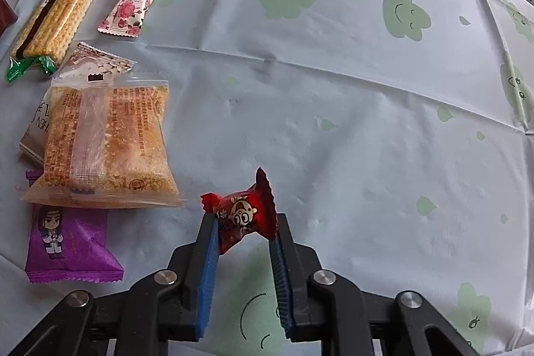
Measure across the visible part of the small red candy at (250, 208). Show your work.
Physical size ≈ 2.3 cm
Opposite edges: (218, 220), (273, 200)
Apparent size = sqrt((273 - 218)^2 + (220 - 200)^2) = 59 px
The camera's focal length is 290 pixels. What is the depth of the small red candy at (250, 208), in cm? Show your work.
Distance = focal length * physical size / apparent size = 290 * 2.3 / 59 = 11.3 cm
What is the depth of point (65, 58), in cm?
18.2
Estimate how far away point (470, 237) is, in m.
0.13
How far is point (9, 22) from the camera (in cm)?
20.3
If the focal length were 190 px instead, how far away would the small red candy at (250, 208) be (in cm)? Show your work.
Distance = focal length * physical size / apparent size = 190 * 2.3 / 59 = 7.4 cm
